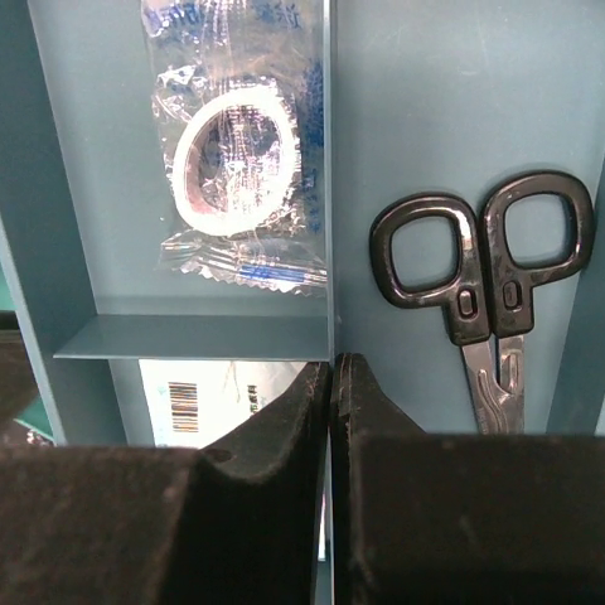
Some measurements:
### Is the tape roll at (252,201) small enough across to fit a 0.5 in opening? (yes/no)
no

